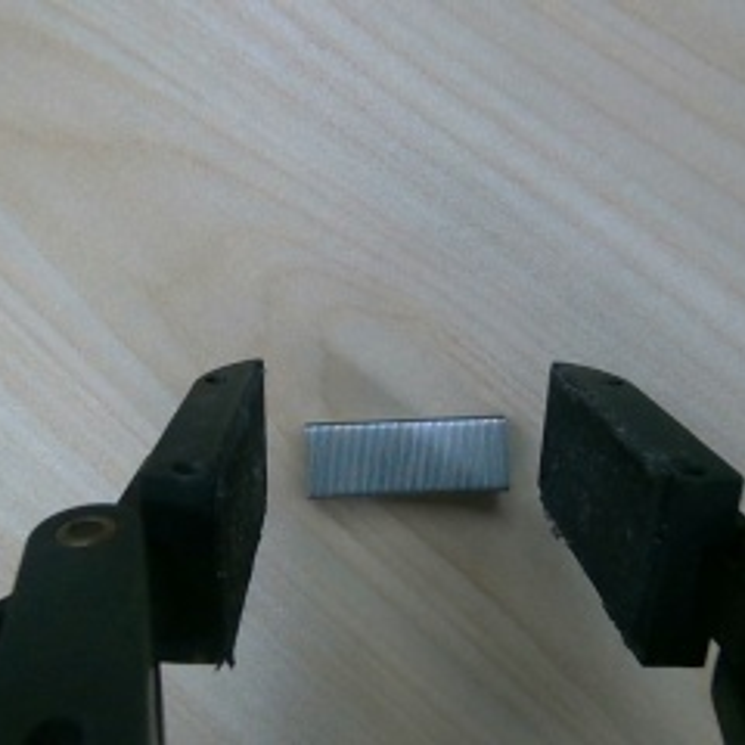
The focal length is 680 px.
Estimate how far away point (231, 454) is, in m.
0.08
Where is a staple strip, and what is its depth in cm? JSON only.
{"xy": [405, 457], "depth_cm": 11.5}
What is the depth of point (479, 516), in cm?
12.2
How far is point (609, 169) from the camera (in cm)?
12.7
